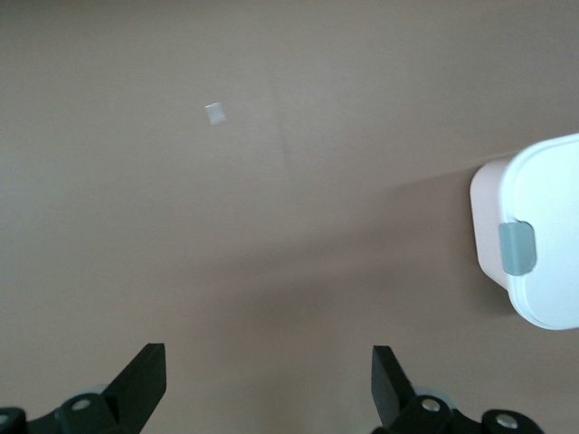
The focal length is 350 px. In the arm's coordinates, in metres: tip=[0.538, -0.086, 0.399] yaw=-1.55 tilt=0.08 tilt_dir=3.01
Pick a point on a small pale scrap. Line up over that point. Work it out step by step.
Small pale scrap: pixel (215, 113)
Where the gripper would land: (289, 217)
Offset right in the picture: about -0.108 m
Offset up in the picture: about 0.161 m
Picture right, in the arm's axes = (cos(yaw), sin(yaw)) = (cos(-1.55), sin(-1.55)) = (0.021, -1.000)
Picture up, in the arm's axes = (-sin(yaw), cos(yaw)) = (1.000, 0.021)
Move = offset right * picture right + offset up * picture up = -0.108 * (0.021, -1.000) + 0.161 * (1.000, 0.021) = (0.159, 0.111) m
Target = tip + move = (0.538, -0.086) + (0.159, 0.111) = (0.697, 0.025) m
Length of the move = sqrt(0.159^2 + 0.111^2) = 0.194 m
Lined up already (within 0.02 m)? 0.194 >= 0.02, so no
